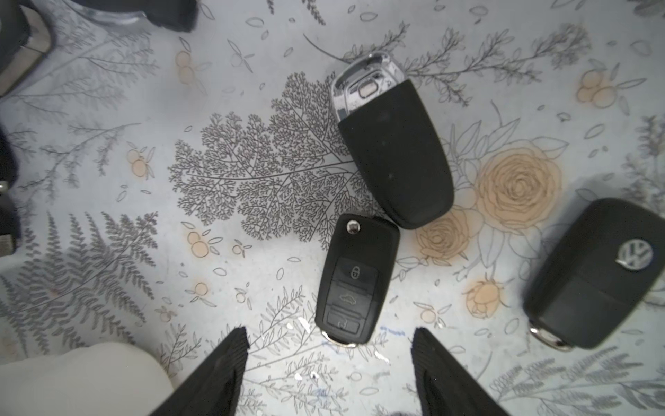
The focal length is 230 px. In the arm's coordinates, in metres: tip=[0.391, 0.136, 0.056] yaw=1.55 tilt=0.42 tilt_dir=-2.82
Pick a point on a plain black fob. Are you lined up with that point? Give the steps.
Plain black fob: at (396, 154)
Spot straight below the gripper: (337, 310)
Error right in the picture ≈ 0.027 m
Error up in the picture ≈ 0.073 m
Picture right, in the arm's axes = (cos(yaw), sin(yaw)) = (cos(1.55), sin(1.55)) = (0.021, 1.000)
Picture up, in the arm's axes = (-sin(yaw), cos(yaw)) = (-1.000, 0.021)
Move = error right × picture right + error up × picture up = 0.027 × (0.021, 1.000) + 0.073 × (-1.000, 0.021) = (-0.072, 0.029) m
New position = tip + move = (0.391, 0.136) + (-0.072, 0.029) = (0.319, 0.165) m
Length of the move = √((-0.072)² + 0.029²) = 0.078 m
Lined up (within 0.02 m)? 0.078 ≥ 0.02, so no
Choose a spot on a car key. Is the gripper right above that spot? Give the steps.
Car key: at (356, 277)
Spot straight below the gripper: (337, 310)
Error right in the picture ≈ 0.010 m
Error up in the picture ≈ 0.017 m
Picture right, in the arm's axes = (cos(yaw), sin(yaw)) = (cos(1.55), sin(1.55)) = (0.021, 1.000)
Picture up, in the arm's axes = (-sin(yaw), cos(yaw)) = (-1.000, 0.021)
Move = error right × picture right + error up × picture up = 0.010 × (0.021, 1.000) + 0.017 × (-1.000, 0.021) = (-0.017, 0.010) m
New position = tip + move = (0.391, 0.136) + (-0.017, 0.010) = (0.374, 0.146) m
Length of the move = √((-0.017)² + 0.010²) = 0.01972 m
Lined up (within 0.02 m)? 0.01972 < 0.02, so yes
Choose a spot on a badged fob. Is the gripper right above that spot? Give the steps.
Badged fob: at (594, 277)
Spot straight below the gripper: (337, 310)
Error right in the picture ≈ 0.115 m
Error up in the picture ≈ 0.021 m
Picture right, in the arm's axes = (cos(yaw), sin(yaw)) = (cos(1.55), sin(1.55)) = (0.021, 1.000)
Picture up, in the arm's axes = (-sin(yaw), cos(yaw)) = (-1.000, 0.021)
Move = error right × picture right + error up × picture up = 0.115 × (0.021, 1.000) + 0.021 × (-1.000, 0.021) = (-0.019, 0.115) m
New position = tip + move = (0.391, 0.136) + (-0.019, 0.115) = (0.372, 0.251) m
Length of the move = √((-0.019)² + 0.115²) = 0.117 m
Lined up (within 0.02 m)? 0.117 ≥ 0.02, so no
